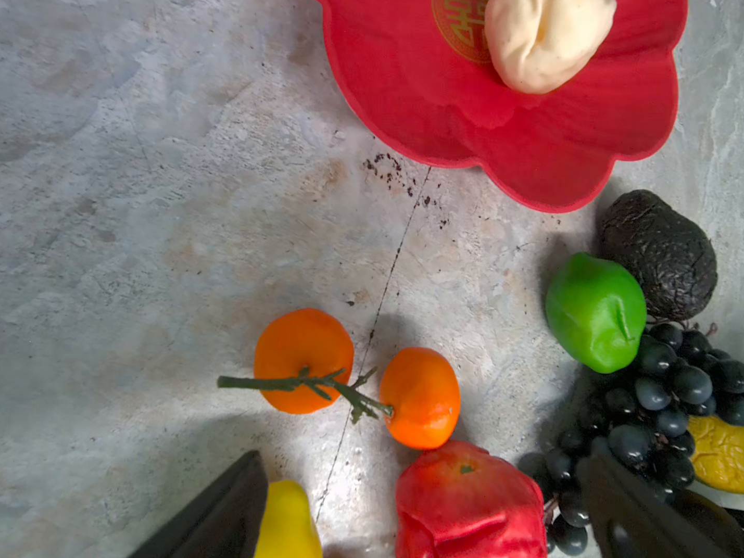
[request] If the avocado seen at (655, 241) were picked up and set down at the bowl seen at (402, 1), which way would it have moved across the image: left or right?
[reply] left
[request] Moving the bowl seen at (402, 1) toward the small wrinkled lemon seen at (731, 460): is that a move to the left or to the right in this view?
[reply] right
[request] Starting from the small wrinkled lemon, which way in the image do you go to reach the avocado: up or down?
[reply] up
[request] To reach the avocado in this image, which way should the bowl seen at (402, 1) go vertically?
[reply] down
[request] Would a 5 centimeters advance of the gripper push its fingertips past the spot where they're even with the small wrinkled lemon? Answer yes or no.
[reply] no
